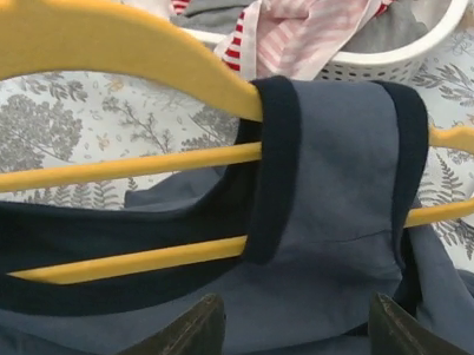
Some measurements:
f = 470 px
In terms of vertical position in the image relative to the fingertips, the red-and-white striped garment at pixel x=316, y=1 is further up.
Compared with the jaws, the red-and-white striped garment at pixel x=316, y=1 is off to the right.
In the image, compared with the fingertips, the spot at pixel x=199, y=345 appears lower.
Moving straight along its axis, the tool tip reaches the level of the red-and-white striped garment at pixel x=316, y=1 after 25.5 centimeters.
